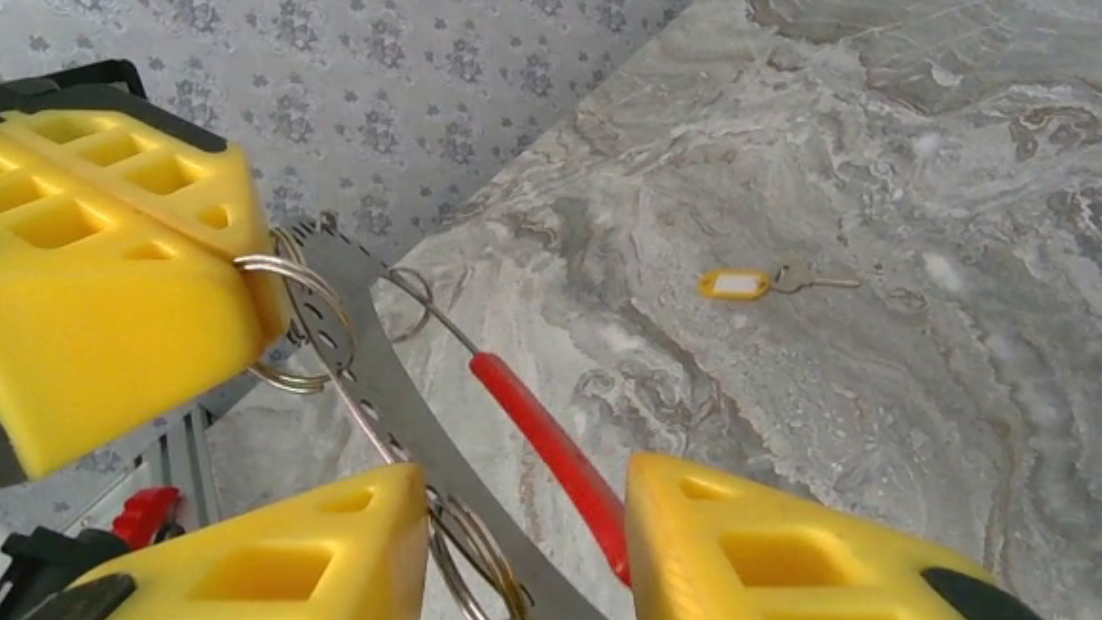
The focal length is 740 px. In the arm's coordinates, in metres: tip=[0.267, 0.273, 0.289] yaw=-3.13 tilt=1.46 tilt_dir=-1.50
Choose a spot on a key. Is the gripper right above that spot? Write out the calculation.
Key: pixel (795, 273)
Going straight down, the gripper lands: below the picture
Error right in the picture ≈ 0.051 m
Error up in the picture ≈ 0.305 m
Picture right, in the arm's axes = (cos(yaw), sin(yaw)) = (cos(-3.13), sin(-3.13)) = (-1.000, -0.012)
Picture up, in the arm's axes = (-sin(yaw), cos(yaw)) = (0.012, -1.000)
Move = error right × picture right + error up × picture up = 0.051 × (-1.000, -0.012) + 0.305 × (0.012, -1.000) = (-0.047, -0.306) m
New position = tip + move = (0.267, 0.273) + (-0.047, -0.306) = (0.220, -0.033) m
Distance to move = √((-0.047)² + (-0.306)²) = 0.310 m
Lined up (within 0.02 m)? 0.310 ≥ 0.02, so no
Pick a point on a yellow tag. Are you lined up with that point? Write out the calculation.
Yellow tag: pixel (725, 283)
Going straight down, the gripper lands: below the picture
Error right in the picture ≈ 0.010 m
Error up in the picture ≈ 0.319 m
Picture right, in the arm's axes = (cos(yaw), sin(yaw)) = (cos(-3.13), sin(-3.13)) = (-1.000, -0.012)
Picture up, in the arm's axes = (-sin(yaw), cos(yaw)) = (0.012, -1.000)
Move = error right × picture right + error up × picture up = 0.010 × (-1.000, -0.012) + 0.319 × (0.012, -1.000) = (-0.006, -0.319) m
New position = tip + move = (0.267, 0.273) + (-0.006, -0.319) = (0.261, -0.046) m
Distance to move = √((-0.006)² + (-0.319)²) = 0.319 m
Lined up (within 0.02 m)? 0.319 ≥ 0.02, so no
